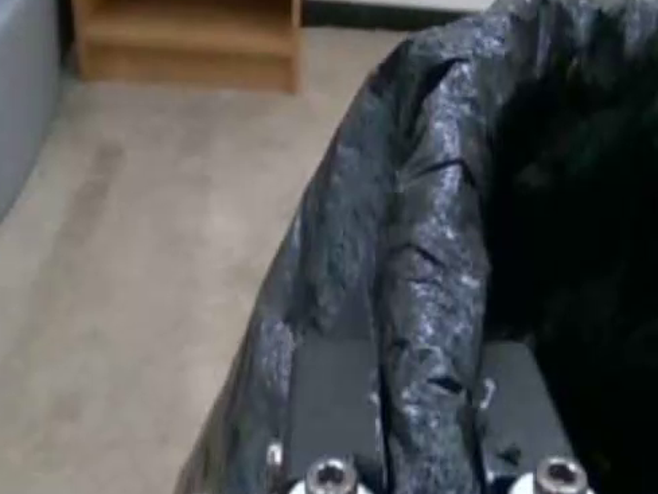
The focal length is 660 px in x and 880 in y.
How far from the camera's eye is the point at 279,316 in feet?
0.453

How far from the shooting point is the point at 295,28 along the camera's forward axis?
4.014 feet

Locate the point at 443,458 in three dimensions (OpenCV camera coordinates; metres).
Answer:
(0.017, 0.023, 0.092)

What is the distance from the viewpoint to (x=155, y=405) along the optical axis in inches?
26.35

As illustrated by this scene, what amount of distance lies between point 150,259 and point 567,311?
718 millimetres

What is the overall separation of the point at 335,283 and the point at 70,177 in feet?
3.084

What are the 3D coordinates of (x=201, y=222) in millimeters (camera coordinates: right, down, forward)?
(-178, -24, 927)

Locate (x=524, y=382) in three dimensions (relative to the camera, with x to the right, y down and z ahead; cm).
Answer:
(3.3, 1.7, 10.7)

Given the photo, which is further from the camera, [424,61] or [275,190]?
[275,190]

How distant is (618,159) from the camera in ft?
0.604

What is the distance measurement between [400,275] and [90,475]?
1.846ft

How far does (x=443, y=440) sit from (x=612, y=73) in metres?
0.110

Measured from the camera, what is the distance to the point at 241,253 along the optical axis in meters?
0.880

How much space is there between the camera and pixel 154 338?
0.744 m

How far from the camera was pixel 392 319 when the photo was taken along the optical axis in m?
0.109

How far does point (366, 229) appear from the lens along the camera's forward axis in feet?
0.439

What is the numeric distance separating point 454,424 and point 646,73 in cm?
11.6

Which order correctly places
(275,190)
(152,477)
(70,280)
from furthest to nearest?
(275,190) > (70,280) > (152,477)

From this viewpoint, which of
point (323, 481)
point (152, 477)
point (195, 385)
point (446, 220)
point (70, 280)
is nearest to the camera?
point (323, 481)

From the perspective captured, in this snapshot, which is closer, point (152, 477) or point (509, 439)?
point (509, 439)

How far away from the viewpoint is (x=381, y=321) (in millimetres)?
114

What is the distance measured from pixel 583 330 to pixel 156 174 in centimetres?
87.7

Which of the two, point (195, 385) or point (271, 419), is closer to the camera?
point (271, 419)
